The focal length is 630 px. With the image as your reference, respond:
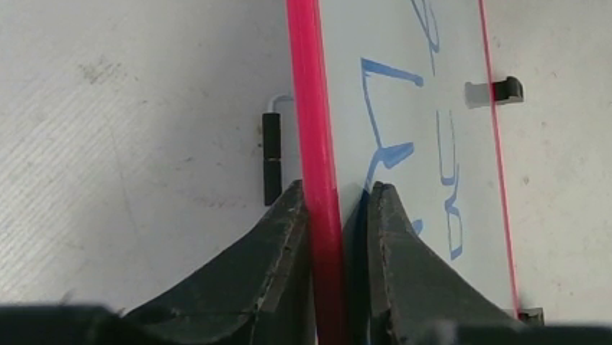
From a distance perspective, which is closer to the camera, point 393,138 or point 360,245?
point 360,245

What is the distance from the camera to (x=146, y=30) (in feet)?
1.14

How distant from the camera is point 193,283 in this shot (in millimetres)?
90

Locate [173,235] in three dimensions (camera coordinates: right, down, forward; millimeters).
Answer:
(-71, 33, 351)

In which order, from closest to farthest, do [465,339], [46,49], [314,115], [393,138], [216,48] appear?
[465,339]
[314,115]
[393,138]
[46,49]
[216,48]

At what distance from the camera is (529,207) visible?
1.393 feet

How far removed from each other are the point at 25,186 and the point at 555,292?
340mm

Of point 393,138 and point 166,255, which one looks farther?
point 166,255

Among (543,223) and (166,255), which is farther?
(543,223)

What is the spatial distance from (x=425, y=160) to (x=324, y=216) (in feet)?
0.30

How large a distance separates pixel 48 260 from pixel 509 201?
28.3 cm

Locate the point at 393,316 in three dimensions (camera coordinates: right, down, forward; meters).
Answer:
(0.010, 0.016, 0.072)

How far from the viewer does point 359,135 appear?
14.1cm

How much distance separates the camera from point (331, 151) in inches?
4.88

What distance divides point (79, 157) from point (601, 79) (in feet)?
1.19

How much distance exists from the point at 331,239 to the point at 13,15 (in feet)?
0.90

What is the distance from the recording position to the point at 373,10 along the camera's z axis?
0.16 metres

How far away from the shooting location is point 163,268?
349 millimetres

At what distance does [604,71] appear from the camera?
0.45 m

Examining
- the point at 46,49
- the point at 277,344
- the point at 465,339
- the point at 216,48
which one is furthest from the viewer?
the point at 216,48

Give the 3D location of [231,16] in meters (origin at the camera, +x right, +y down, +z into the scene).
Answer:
(-0.043, -0.091, 0.362)

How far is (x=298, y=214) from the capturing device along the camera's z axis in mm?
118

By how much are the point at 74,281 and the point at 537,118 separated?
12.28 inches
